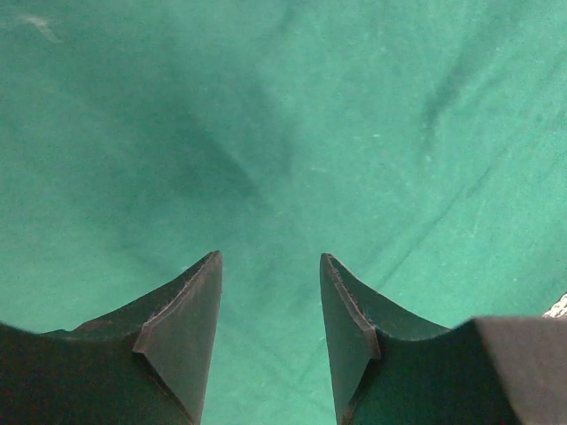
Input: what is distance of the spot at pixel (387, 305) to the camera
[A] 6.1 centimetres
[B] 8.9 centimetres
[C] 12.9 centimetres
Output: [B]
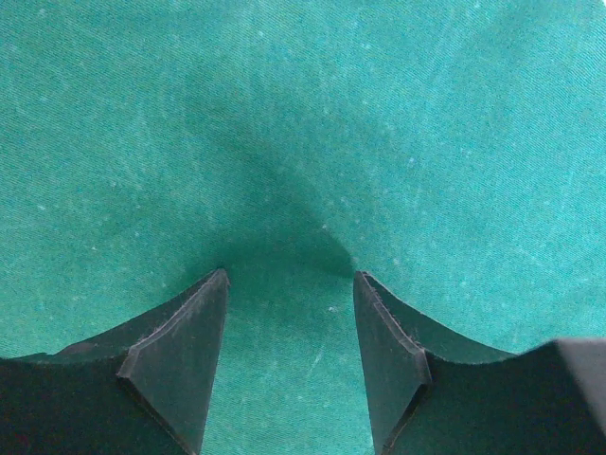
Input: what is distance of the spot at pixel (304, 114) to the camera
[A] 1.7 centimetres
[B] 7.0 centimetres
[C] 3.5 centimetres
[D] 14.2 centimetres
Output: [D]
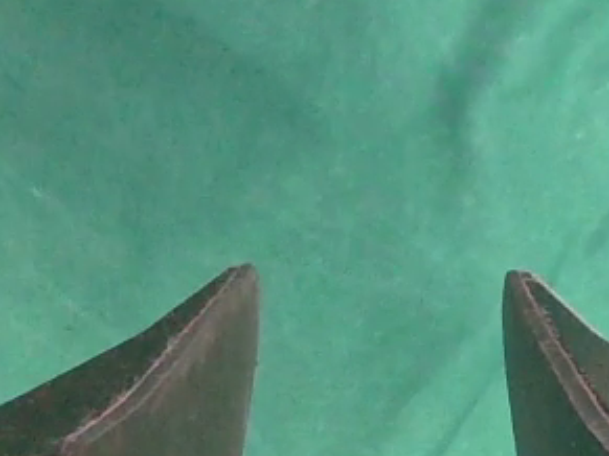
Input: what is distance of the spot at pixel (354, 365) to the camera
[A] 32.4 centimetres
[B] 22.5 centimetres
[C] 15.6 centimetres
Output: [B]
